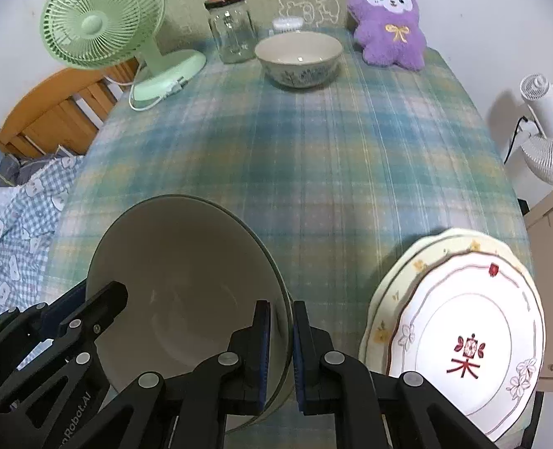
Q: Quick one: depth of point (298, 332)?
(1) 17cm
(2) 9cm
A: (2)
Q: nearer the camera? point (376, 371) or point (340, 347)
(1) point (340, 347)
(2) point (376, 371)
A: (2)
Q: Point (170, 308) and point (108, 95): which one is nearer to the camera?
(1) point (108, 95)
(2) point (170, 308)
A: (2)
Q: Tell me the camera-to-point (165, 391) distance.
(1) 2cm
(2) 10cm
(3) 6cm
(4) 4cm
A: (3)
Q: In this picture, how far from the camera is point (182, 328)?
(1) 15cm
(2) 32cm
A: (1)
